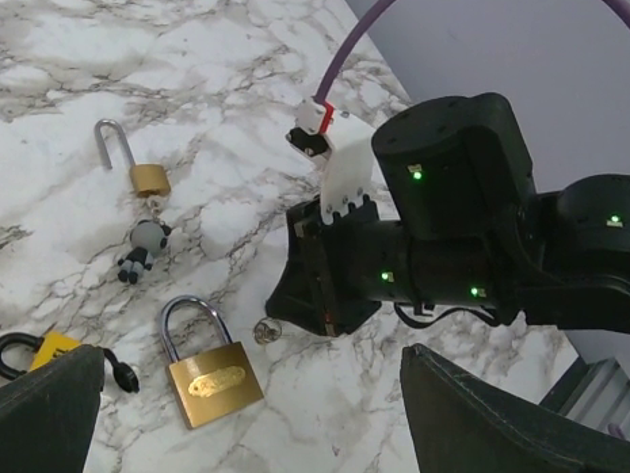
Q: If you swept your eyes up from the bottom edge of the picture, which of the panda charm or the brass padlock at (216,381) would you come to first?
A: the brass padlock
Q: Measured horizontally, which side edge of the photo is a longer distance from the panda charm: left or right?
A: right
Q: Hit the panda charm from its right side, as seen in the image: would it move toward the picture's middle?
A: no
